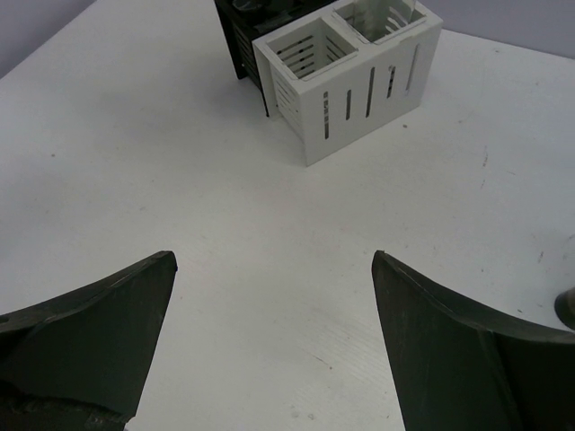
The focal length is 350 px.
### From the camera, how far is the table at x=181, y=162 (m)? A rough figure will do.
It's roughly 0.50 m from the lens.

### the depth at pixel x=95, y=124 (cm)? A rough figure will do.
56 cm.

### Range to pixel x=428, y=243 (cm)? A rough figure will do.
40 cm.

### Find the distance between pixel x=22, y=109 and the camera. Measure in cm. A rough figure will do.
About 61 cm from the camera.

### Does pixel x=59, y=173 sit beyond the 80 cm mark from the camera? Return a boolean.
False

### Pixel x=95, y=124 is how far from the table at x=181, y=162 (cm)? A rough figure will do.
The distance is about 18 cm.

